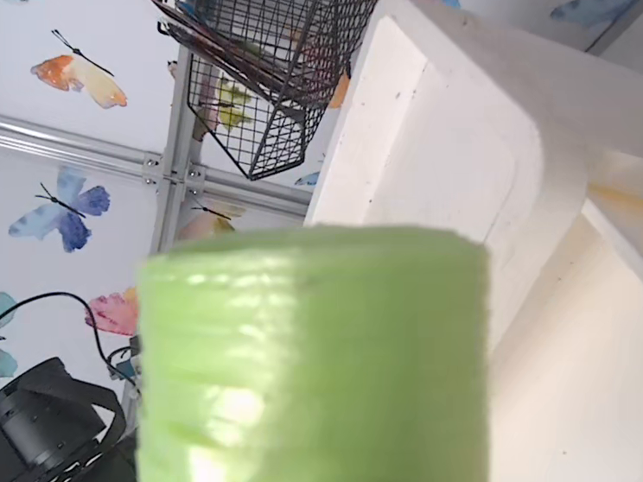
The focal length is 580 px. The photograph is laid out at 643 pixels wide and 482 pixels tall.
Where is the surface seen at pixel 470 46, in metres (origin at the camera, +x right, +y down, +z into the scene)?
(0.072, -0.086, 0.292)

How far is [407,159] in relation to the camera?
368 mm

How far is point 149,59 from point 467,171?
53.4 centimetres

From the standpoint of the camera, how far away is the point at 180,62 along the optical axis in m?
0.66

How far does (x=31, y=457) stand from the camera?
1.206 feet

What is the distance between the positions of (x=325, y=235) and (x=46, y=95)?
0.81 m

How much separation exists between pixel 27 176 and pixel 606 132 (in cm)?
79.0

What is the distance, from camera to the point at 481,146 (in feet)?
0.87

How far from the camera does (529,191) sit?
0.22 m

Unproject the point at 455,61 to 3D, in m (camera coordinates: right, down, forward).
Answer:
(0.064, -0.077, 0.285)

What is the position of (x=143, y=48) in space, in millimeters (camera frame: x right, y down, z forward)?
(-206, -204, 694)

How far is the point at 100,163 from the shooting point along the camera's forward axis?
0.84m

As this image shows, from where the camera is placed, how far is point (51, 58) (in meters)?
0.71

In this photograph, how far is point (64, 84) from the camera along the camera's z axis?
0.75 metres

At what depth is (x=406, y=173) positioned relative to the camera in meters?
0.36
